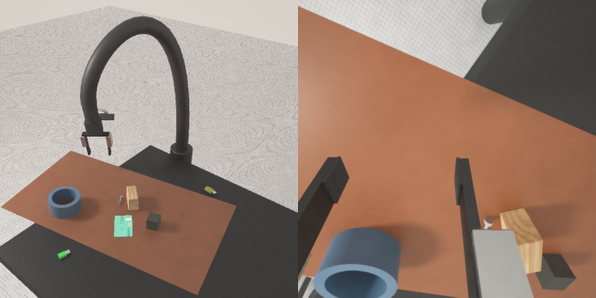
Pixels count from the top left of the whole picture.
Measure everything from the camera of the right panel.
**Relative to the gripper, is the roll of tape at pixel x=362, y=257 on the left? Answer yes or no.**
yes

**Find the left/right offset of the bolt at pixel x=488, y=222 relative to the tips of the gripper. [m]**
right: 0.090 metres

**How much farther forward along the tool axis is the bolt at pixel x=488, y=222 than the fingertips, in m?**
0.050 metres

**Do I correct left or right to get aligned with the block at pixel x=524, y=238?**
right

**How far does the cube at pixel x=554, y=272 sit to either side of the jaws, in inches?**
right: 7.8 inches

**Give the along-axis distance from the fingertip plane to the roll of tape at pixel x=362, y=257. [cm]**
0.8 centimetres

